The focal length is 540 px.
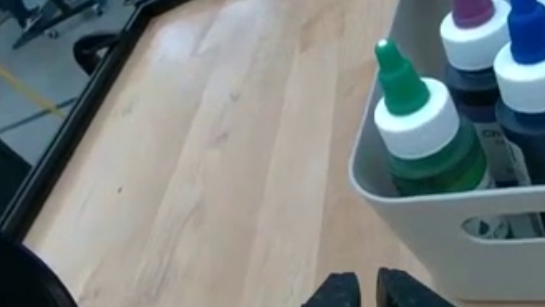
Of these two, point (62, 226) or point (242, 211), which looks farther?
point (62, 226)

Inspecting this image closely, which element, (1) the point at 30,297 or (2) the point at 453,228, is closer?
(2) the point at 453,228

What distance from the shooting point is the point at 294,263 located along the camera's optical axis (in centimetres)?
30.2

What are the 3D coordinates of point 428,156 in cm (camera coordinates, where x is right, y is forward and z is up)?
(5.4, 18.1, -0.1)

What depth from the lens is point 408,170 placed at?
0.187 m

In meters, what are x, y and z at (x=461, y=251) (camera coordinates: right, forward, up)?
(0.070, 0.193, -0.036)

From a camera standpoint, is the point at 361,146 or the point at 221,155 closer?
the point at 361,146

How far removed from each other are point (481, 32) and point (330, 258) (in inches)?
5.86

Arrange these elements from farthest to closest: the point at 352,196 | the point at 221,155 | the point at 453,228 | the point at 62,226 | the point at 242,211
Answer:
the point at 62,226, the point at 221,155, the point at 242,211, the point at 352,196, the point at 453,228

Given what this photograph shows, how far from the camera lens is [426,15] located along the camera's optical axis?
0.303 metres

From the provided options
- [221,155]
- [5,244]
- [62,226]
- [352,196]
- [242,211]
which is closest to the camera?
[5,244]

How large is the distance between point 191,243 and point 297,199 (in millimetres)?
80

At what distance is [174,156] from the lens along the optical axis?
458mm

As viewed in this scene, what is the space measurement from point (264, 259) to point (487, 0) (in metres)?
0.192

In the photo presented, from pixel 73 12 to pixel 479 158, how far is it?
15.045 ft

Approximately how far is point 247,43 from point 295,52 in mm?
79

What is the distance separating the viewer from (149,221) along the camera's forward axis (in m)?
0.408

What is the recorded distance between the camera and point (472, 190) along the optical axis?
7.34 inches

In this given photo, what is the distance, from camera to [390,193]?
0.689 feet

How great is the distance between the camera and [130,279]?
36.9 centimetres

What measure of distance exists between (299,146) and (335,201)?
69 mm

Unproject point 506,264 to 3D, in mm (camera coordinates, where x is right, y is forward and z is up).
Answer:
(87, 192, -41)

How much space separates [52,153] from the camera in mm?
569
